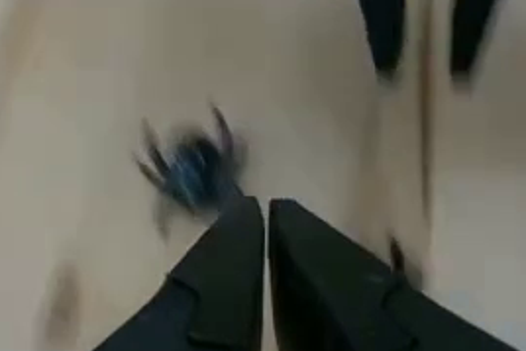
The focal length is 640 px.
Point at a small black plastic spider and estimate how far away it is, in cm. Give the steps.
Position in the image: (191, 177)
Endpoints: (149, 180), (244, 151)
Span in the image = √((244 - 149)² + (180 - 151)²) = 99 px
Actual span ≈ 2.6 cm
Depth = focal length · actual span / span in the image = 640 · 2.6 / 99 = 16.8 cm
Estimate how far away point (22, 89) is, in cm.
18.9
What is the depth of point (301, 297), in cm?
8.0
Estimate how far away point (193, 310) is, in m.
0.067
